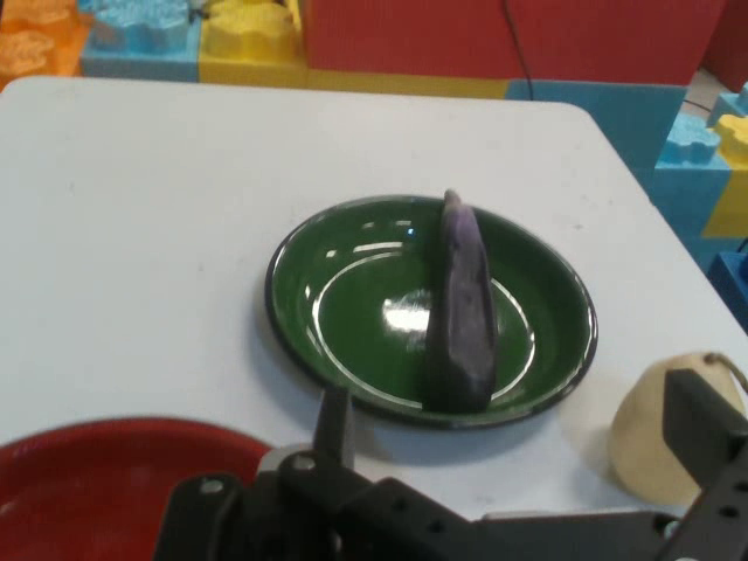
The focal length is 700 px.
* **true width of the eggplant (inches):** 1.7
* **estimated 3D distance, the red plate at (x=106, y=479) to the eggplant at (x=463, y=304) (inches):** 9.3
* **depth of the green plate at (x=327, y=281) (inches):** 20.1
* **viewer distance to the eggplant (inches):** 18.3
